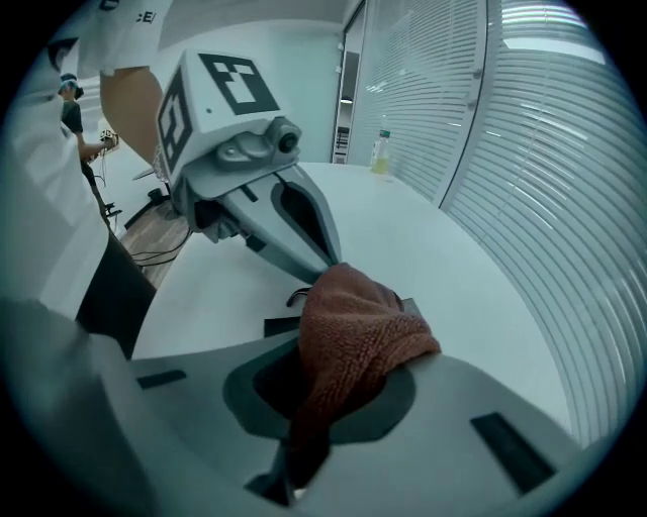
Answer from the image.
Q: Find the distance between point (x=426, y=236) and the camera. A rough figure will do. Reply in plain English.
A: By my estimate, point (x=426, y=236) is 27 centimetres from the camera.
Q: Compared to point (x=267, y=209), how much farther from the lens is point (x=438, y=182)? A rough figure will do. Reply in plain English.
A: Depth-wise, point (x=438, y=182) exceeds point (x=267, y=209) by 31 centimetres.
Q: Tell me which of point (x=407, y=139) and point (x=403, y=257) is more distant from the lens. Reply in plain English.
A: Out of point (x=407, y=139) and point (x=403, y=257), the one further from the camera is point (x=407, y=139).
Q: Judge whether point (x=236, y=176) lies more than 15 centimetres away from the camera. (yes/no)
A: No
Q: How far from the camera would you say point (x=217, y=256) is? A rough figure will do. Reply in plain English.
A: Seen from the camera, point (x=217, y=256) lies at a depth of 19 centimetres.
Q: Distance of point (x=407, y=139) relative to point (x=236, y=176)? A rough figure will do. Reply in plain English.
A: Straight-line distance, point (x=236, y=176) to point (x=407, y=139): 74 centimetres.
